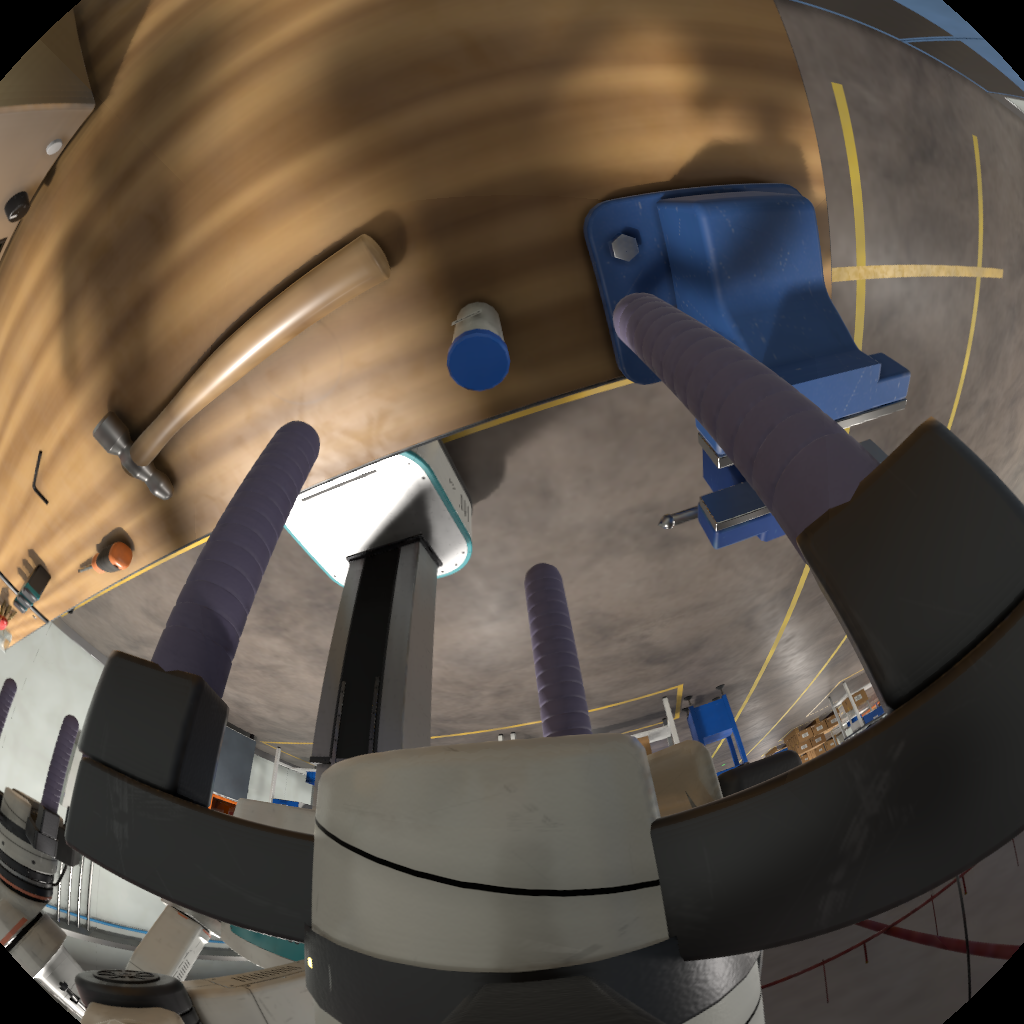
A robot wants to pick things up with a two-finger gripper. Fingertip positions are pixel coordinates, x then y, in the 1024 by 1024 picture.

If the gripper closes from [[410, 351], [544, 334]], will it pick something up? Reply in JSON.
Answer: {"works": true}

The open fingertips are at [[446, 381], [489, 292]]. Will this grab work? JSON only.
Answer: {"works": true}

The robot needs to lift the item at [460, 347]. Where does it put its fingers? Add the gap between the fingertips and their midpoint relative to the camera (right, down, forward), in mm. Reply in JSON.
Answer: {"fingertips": [[429, 344], [523, 343]], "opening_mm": 50, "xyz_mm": [-19, -90, 201]}

